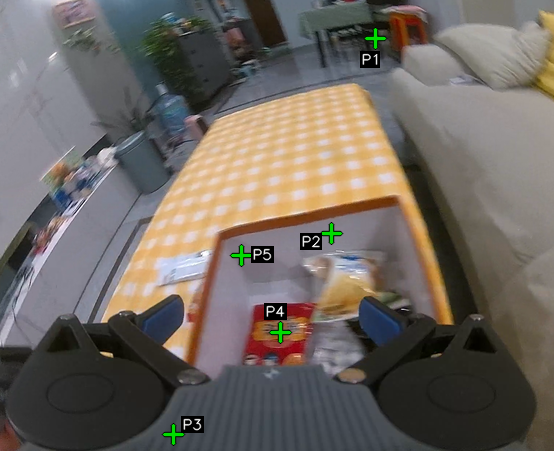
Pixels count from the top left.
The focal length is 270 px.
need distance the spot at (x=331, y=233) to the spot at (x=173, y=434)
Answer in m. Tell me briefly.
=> Close to 0.295 m.
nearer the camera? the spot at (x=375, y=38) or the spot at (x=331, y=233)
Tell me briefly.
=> The closer one is the spot at (x=331, y=233).
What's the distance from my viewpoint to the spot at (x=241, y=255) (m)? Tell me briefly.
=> 0.352 m or so.
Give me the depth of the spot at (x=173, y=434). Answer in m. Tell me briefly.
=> Estimated at 0.036 m.
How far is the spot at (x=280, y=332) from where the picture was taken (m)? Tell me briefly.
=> Depth: 0.301 m.
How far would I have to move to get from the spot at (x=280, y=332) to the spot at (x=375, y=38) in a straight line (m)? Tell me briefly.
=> roughly 4.088 m
